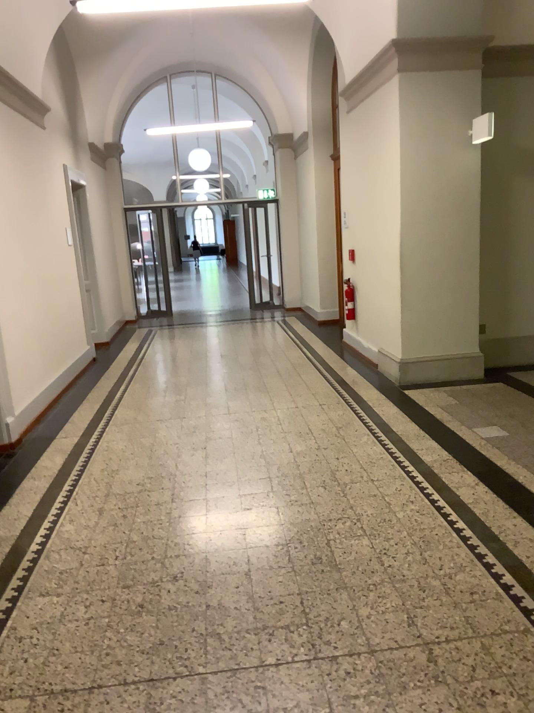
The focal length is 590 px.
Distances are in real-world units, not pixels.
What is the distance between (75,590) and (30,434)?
2.62 metres

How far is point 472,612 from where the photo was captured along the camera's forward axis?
231cm

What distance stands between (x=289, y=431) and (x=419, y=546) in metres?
1.81

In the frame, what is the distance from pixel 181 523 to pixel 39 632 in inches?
37.2

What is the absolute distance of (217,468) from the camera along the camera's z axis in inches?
153

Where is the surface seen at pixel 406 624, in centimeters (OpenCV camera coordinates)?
(53, 104, 227)

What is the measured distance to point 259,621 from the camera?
2344mm

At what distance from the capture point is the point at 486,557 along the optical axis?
2.66 meters

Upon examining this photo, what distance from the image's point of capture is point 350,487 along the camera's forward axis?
3484 mm

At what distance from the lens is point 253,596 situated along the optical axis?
2506mm

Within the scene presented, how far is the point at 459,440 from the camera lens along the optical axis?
4109 millimetres

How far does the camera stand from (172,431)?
183 inches

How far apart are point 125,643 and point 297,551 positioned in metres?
0.90

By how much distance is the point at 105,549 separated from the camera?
295 centimetres

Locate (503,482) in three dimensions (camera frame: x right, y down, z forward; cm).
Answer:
(137, 74, 342)

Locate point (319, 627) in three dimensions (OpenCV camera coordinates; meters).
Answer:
(0.20, 1.05, 2.29)

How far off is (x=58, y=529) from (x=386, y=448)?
7.06ft
